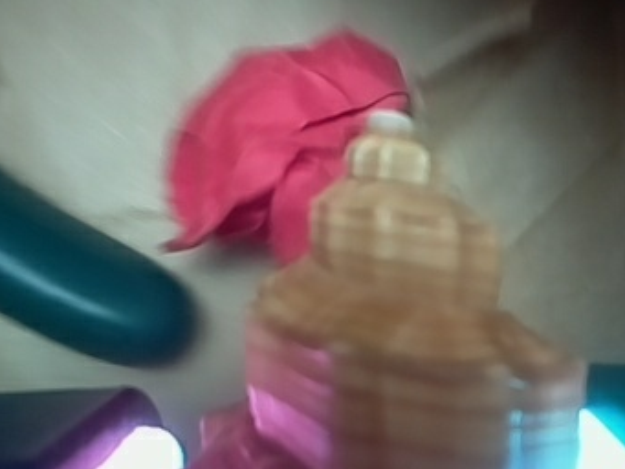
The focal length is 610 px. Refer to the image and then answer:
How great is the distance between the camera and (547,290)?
14.7 cm

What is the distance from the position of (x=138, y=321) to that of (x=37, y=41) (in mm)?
72

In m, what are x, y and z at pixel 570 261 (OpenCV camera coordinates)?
(0.064, 0.007, 0.147)

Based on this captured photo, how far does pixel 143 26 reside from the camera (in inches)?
5.67

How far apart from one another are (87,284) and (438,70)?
0.095m

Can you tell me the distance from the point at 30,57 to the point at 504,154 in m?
0.117

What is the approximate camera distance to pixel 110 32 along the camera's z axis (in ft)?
0.471

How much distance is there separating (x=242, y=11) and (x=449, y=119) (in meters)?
0.057

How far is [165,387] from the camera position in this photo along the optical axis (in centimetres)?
14.2

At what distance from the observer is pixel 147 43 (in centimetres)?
14.4

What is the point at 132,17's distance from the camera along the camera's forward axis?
0.144m

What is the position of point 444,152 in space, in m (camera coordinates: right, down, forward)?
(0.032, -0.020, 0.146)

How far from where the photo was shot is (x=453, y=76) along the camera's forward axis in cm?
14.6

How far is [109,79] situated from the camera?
0.143 metres

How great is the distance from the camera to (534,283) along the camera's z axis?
14.7cm

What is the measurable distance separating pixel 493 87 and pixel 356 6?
0.129 ft

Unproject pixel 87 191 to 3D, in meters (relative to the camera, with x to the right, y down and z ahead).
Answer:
(-0.053, -0.010, 0.142)

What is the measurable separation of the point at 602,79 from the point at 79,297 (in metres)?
0.135
